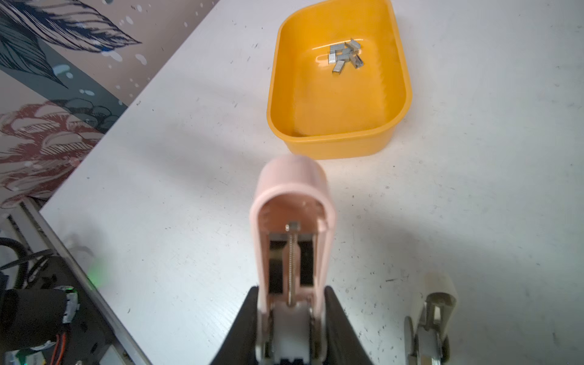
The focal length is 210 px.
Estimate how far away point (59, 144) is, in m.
0.454
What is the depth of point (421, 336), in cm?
16.9
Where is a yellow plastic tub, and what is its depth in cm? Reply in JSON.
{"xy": [335, 116], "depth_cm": 30.6}
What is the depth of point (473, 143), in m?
0.242
